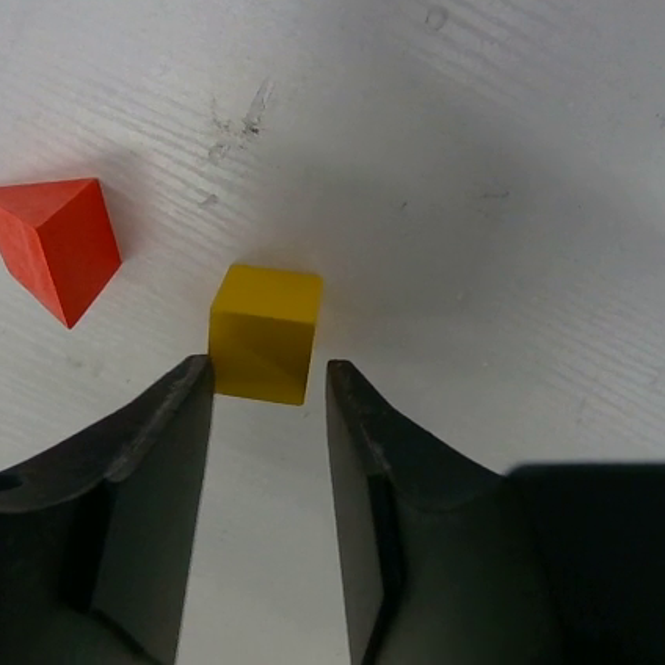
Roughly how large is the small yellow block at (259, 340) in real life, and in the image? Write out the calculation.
True size ~ 3.3 cm
Edges: (251, 396), (271, 269)
Size in pixels = sqrt((271 - 251)**2 + (396 - 269)**2) = 129 px
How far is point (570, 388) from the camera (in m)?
0.171
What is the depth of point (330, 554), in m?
0.213
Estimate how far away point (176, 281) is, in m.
0.167
